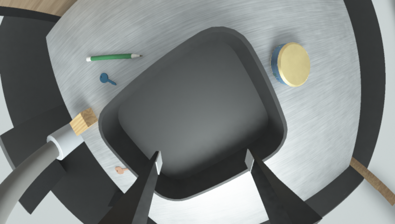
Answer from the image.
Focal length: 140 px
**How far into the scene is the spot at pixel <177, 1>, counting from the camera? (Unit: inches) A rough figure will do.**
8 inches.

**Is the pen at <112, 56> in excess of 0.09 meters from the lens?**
Yes.

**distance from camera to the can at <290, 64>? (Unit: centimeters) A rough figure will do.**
21 centimeters.

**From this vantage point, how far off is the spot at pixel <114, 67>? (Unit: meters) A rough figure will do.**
0.24 meters.

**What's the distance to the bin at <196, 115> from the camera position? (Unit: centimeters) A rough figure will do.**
27 centimeters.

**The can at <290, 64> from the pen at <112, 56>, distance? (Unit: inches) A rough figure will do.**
13 inches.

